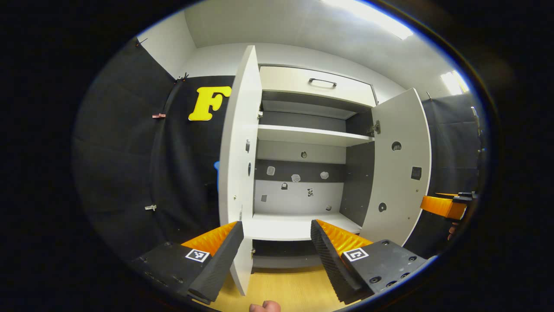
| measured depth of the spot at pixel <222, 164> | 18.3 centimetres |
| the spot at pixel <260, 146> depth | 70.1 centimetres |
| real distance the spot at pixel <220, 106> to the spot at pixel <360, 223> | 107.8 centimetres |
| the spot at pixel <233, 108> range from camera | 18.6 centimetres |
| viewer distance to the spot at pixel <186, 127> | 75.6 centimetres |
